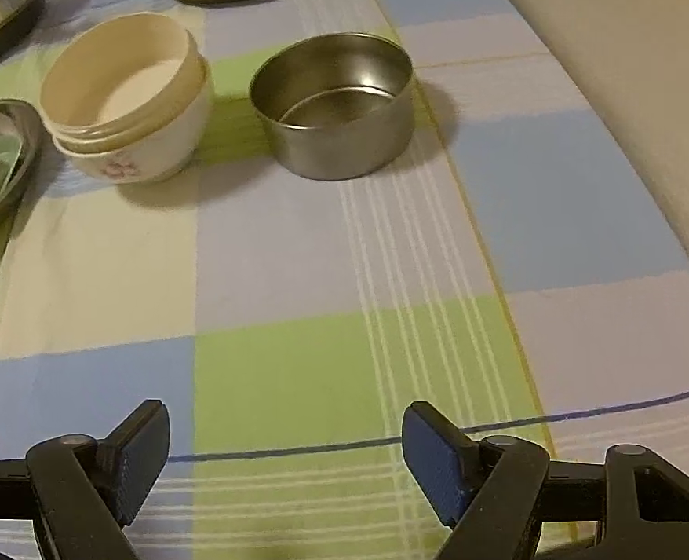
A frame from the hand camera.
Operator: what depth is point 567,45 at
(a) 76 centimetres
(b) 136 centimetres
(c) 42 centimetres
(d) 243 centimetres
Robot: (c)
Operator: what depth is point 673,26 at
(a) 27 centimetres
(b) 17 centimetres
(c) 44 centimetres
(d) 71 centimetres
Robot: (a)
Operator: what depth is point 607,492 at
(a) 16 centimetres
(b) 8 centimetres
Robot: (b)
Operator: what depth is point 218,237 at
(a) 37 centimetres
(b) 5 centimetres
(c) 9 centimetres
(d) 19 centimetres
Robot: (a)
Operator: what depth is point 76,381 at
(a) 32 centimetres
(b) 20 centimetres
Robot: (a)
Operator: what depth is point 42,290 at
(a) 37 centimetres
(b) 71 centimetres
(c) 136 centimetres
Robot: (a)
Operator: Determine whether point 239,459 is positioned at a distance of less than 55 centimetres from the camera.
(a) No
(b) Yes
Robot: (b)
